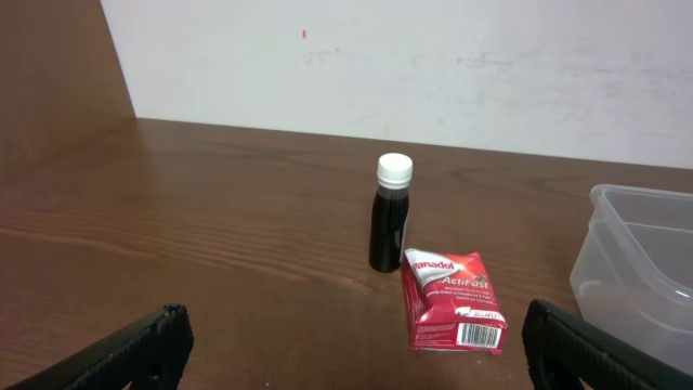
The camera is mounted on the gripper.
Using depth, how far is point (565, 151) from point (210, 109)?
24.5 inches.

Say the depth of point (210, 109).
25.8 inches.

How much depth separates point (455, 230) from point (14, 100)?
3.5 inches.

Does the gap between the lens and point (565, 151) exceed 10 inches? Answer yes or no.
Yes.

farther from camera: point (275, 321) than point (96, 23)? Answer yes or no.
No.

